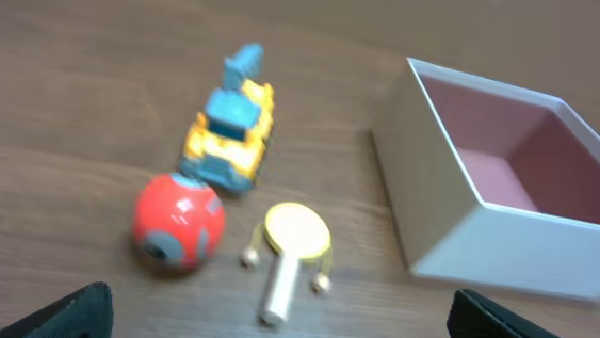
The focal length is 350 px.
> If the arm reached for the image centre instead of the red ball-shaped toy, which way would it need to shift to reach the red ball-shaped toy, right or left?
Left
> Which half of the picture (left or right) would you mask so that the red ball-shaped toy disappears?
Left
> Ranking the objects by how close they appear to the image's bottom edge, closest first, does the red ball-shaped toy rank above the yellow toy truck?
Yes
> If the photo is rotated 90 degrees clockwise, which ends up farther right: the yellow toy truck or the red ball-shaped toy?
The yellow toy truck
